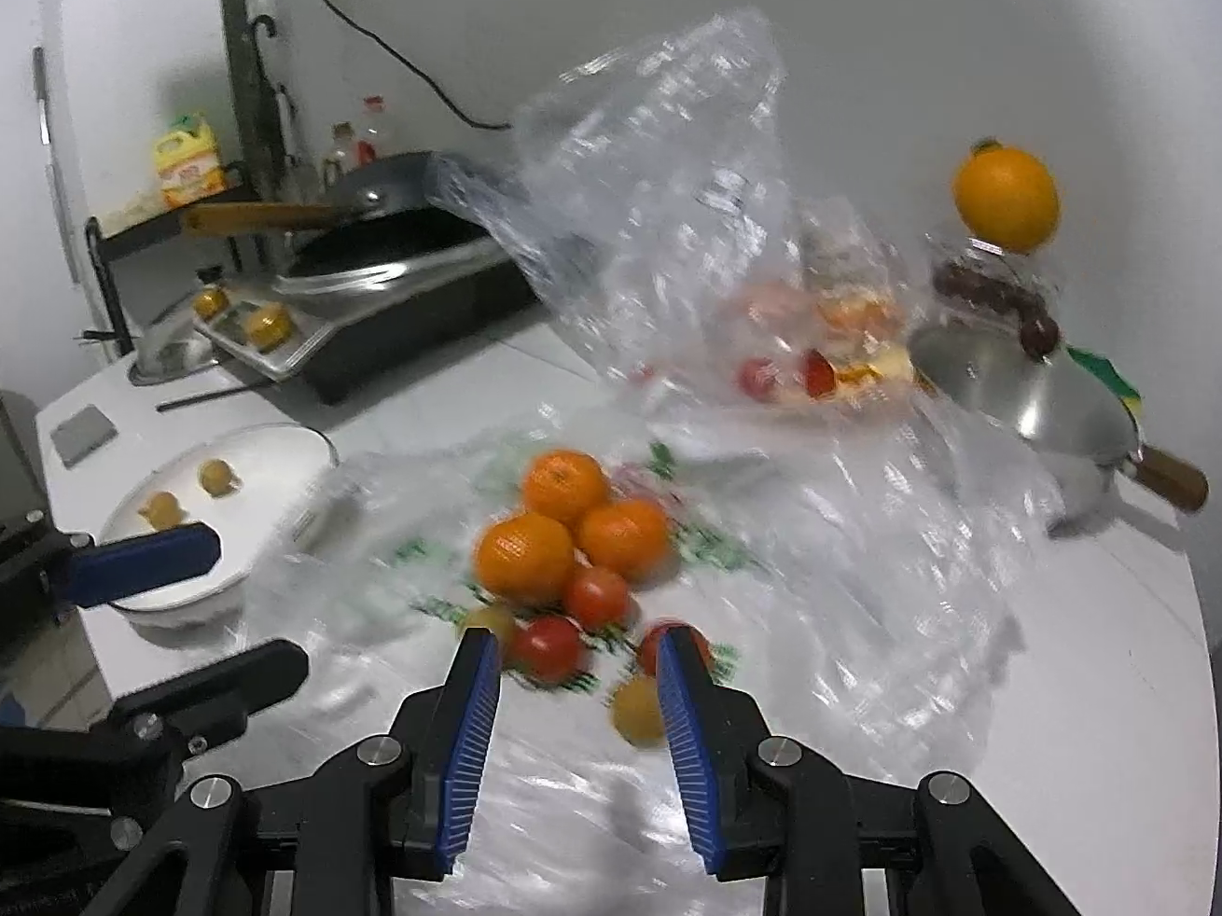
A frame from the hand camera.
Question: Before I do anything, I need to know how wide the orange at pixel <525, 557> is. [inches] Reply in plain English.
Answer: Width-wise, the orange at pixel <525, 557> comes in at 1.7 inches.

Question: What distance is the orange at pixel <525, 557> from the camera at, in inches? Reply in plain English.
Answer: The distance between the lens and the orange at pixel <525, 557> is 9.3 inches.

Question: Which one is more distant from the lens: the red tomato at pixel <597, 599> or the white plate? Reply in plain English.
Answer: Of the pair the red tomato at pixel <597, 599> and the white plate, the one farther out is the white plate.

